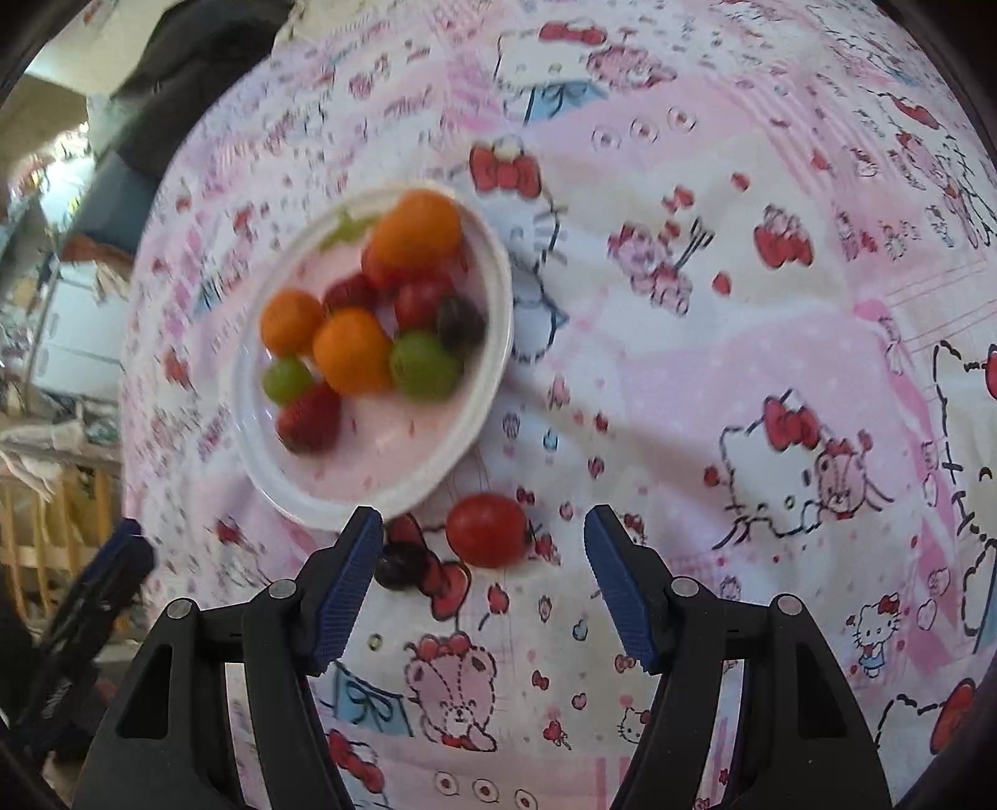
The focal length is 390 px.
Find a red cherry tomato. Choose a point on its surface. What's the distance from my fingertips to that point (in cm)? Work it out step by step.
Where the fingertips would meet: pixel (486, 520), depth ≈ 12.9 cm
Red cherry tomato: pixel (486, 527), depth ≈ 14.5 cm
Forward = object depth − fingertip depth = 14.5 − 12.9 = 1.6 cm
Right of the fingertips ≈ 0.0 cm
Down from the fingertips ≈ 0.7 cm
Distance = √(forward² + right² + down²) = √(1.6² + 0.0² + 0.7²) = 1.7 cm
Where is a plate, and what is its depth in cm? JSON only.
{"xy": [396, 448], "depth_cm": 19.2}
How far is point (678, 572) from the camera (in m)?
0.122
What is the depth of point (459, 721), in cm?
13.5
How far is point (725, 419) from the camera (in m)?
0.115
